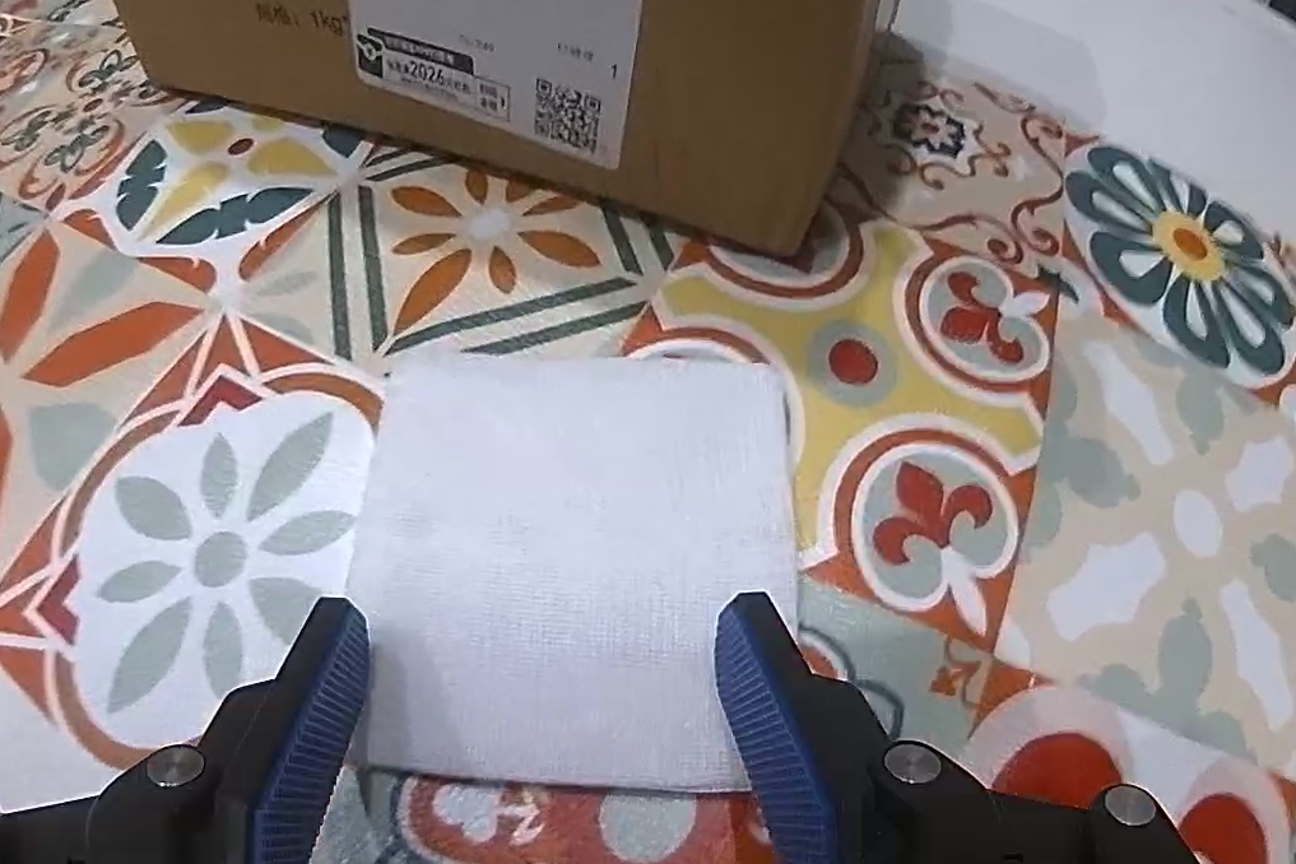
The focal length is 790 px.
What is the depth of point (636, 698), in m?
0.12
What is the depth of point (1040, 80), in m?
0.22
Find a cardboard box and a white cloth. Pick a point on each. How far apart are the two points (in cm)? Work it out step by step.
Cardboard box: pixel (729, 88), depth ~ 14.0 cm
White cloth: pixel (560, 525), depth ~ 13.7 cm
Offset in the image plane ~ 8.9 cm
Depth offset = 14.0 - 13.7 = 0.3 cm
Total distance = sqrt(offset in the image plane**2 + depth offset**2) = sqrt(8.9**2 + 0.3**2) = 8.9 cm
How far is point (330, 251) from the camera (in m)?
0.18
